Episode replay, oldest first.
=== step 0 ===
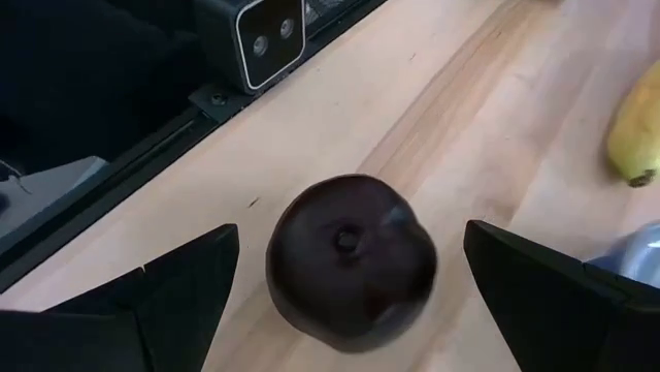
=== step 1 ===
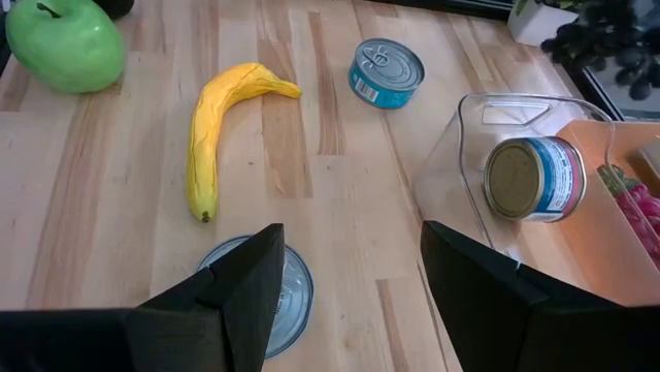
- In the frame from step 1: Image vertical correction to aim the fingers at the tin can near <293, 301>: down
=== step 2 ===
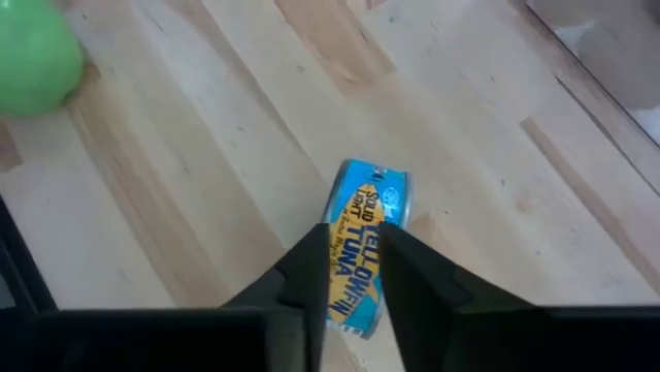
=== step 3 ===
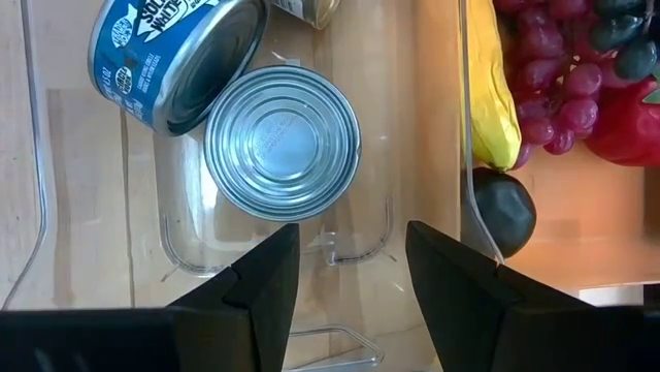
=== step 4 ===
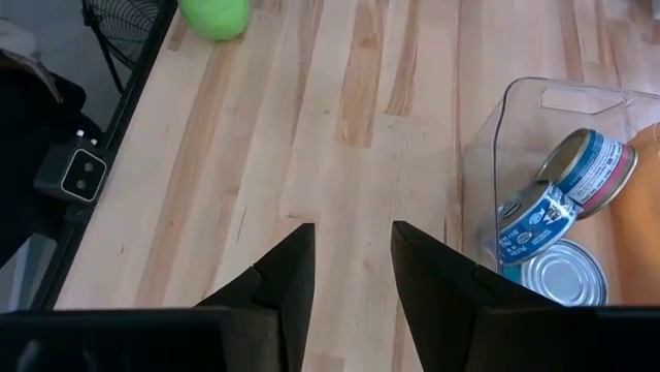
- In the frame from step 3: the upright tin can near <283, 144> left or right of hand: left
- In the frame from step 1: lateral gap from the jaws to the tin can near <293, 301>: left by 3.5 centimeters
